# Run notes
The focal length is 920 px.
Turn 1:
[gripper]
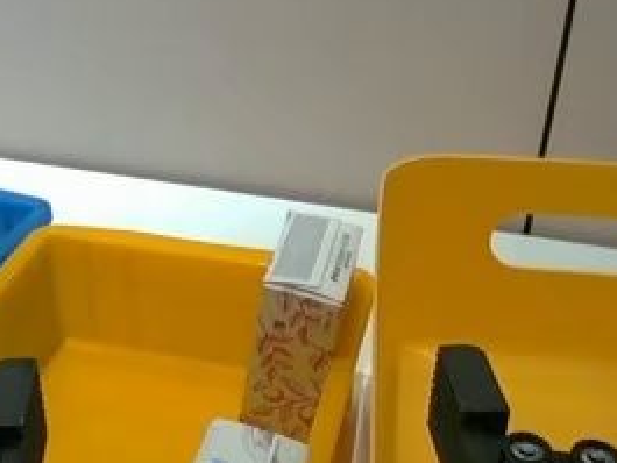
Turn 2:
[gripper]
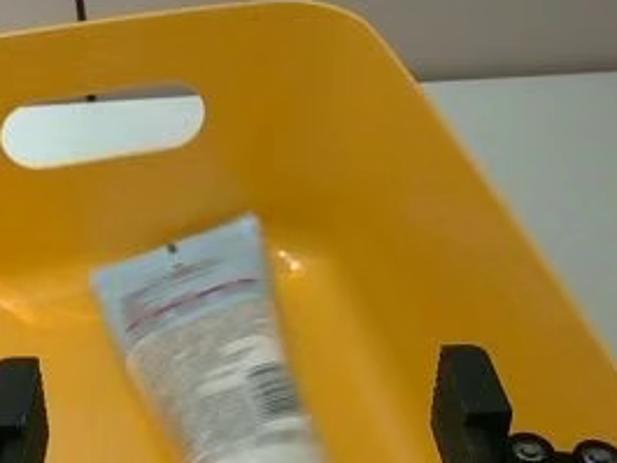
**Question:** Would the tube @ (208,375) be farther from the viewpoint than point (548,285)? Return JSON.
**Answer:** {"answer": true}

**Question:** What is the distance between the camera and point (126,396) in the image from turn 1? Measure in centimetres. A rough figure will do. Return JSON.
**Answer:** {"answer_cm": 45}

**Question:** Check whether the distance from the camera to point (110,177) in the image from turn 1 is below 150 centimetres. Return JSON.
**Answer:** {"answer": true}

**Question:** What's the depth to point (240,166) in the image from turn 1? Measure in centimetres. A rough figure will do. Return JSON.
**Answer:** {"answer_cm": 64}

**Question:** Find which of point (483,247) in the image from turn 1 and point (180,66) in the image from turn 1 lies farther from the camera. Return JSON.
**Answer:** {"answer": "point (180,66) in the image from turn 1"}

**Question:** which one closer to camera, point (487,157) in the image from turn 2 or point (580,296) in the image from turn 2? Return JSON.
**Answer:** {"answer": "point (580,296) in the image from turn 2"}

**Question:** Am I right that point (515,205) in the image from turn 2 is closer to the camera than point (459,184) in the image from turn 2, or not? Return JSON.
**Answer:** {"answer": false}

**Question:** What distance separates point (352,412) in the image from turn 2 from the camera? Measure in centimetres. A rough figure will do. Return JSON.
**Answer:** {"answer_cm": 34}

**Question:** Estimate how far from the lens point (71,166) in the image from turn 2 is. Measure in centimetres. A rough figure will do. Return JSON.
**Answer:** {"answer_cm": 35}

